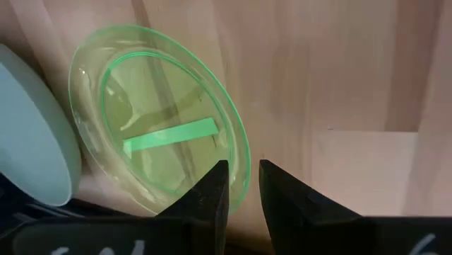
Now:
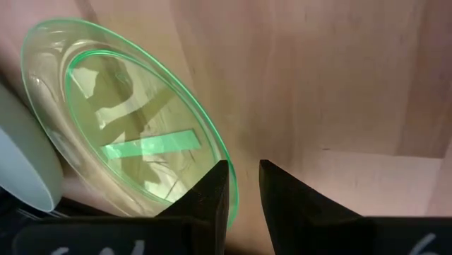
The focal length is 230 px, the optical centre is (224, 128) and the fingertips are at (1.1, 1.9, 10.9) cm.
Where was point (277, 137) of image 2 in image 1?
[291, 120]
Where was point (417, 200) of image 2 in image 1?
[398, 177]
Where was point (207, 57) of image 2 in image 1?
[240, 56]
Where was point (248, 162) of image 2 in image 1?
[263, 143]
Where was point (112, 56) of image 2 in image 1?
[154, 57]
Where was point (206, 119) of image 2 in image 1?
[228, 108]
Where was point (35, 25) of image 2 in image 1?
[93, 30]
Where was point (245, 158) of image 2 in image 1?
[262, 139]
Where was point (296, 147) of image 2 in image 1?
[306, 128]
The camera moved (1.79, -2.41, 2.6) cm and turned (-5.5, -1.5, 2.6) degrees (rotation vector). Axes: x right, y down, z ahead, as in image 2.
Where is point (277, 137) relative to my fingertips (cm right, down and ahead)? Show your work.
Same point in image 1: (291, 120)
Lens distortion: small
Corrected for the turn = (291, 120) rotated by (5.5, 1.5, -2.6) degrees = (297, 94)
Disparity in y = 94 - 137 = -43 px
Pixels from centre = 94 - 128 = -34 px
Depth = (focal length * move down - pixels from centre * move ahead) / disparity = (230 * (-2.41) - (-34) * 2.6) / (-43) = (-554.3 - (-88.4)) / (-43) = -465.9 / (-43) = 10.8 cm
Right of the camera = (x - centre x) * depth / focal length = (277 - 224) * 10.8 / 230 = 2.5 cm
Down from the camera = (y - centre y) * depth / focal length = (137 - 128) * 10.8 / 230 = 0.4 cm
From the fingertips = (right, down, depth) - fingertips = (2.5, 0.4, 10.8) - (1.1, 1.9, 10.9) = (1.4, -1.5, -0.1) cm
Between the fingers? maybe
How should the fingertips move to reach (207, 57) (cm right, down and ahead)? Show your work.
Same point in image 1: (240, 56)
Lens distortion: small
Corrected for the turn = (240, 56) rotated by (5.5, 1.5, -2.6) degrees = (243, 30)
Disparity in x = 243 - 207 = 36 px
Pixels from centre = 243 - 224 = 19 px
Depth = (focal length * move right - pixels from centre * move ahead) / disparity = (230 * 1.79 - 19 * 2.6) / 36 = (411.7 - 49.4) / 36 = 362.3 / 36 = 10.1 cm
Right of the camera = (x - centre x) * depth / focal length = (207 - 224) * 10.1 / 230 = -0.7 cm
Down from the camera = (y - centre y) * depth / focal length = (57 - 128) * 10.1 / 230 = -3.1 cm
From the fingertips = (right, down, depth) - fingertips = (-0.7, -3.1, 10.1) - (1.1, 1.9, 10.9) = (-1.8, -5.0, -0.8) cm
Between the fingers? no
